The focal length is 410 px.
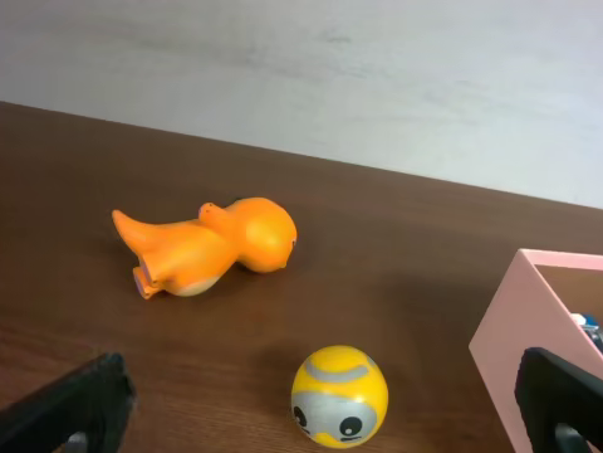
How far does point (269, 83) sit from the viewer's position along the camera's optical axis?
586mm

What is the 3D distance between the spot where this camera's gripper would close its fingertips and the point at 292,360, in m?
0.215

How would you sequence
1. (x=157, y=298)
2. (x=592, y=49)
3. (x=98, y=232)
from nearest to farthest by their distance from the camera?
(x=157, y=298), (x=98, y=232), (x=592, y=49)

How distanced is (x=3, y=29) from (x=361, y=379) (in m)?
0.699

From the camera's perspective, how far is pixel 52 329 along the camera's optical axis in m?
0.302

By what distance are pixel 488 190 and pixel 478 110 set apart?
124mm

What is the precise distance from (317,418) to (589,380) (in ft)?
0.596

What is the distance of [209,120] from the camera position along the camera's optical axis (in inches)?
24.66

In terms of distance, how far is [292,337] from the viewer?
31.9cm

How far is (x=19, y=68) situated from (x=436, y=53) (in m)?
0.607

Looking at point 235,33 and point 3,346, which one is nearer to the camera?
point 3,346

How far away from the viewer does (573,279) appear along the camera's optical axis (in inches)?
10.99

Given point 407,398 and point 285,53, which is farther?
point 285,53

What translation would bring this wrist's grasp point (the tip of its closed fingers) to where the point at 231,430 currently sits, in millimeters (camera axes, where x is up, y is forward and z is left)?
(-91, 156, 48)

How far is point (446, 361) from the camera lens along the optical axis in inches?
12.37

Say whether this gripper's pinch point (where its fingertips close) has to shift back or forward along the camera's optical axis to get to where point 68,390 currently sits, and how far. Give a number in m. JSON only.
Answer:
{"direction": "back", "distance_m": 0.018}

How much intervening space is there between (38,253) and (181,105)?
0.328m

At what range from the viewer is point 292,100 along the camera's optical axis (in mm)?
592

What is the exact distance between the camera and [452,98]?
55.7 centimetres

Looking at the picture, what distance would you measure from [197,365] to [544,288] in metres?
0.236

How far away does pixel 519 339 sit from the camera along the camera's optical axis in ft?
0.874

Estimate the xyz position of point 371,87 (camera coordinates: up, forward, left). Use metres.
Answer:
(0.195, 0.566, -0.098)

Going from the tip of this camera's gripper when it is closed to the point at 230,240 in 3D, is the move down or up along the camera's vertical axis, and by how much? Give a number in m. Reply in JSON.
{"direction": "up", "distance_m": 0.022}

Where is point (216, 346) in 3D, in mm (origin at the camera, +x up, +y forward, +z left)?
(-88, 304, 62)

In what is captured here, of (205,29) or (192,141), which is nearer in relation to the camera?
(205,29)

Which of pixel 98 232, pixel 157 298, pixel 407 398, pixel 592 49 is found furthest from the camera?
pixel 592 49

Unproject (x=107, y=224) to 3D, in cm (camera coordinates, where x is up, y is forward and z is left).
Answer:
(0.2, 41.8, 19.2)
